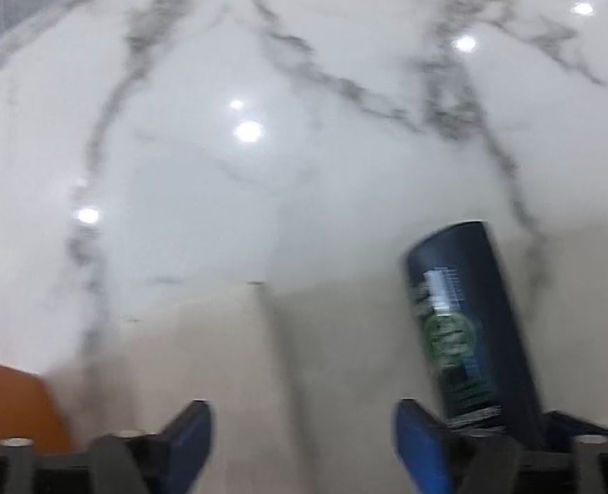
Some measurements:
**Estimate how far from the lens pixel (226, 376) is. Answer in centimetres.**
I'd say 18.7 cm.

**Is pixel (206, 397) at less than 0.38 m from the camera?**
Yes

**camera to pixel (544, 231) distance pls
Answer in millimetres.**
Roughly 222 mm from the viewpoint.

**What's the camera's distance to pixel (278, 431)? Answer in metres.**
That's 0.177 m.

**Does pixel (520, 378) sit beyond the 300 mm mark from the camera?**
No

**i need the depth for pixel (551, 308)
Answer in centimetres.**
I'd estimate 20.9 cm.

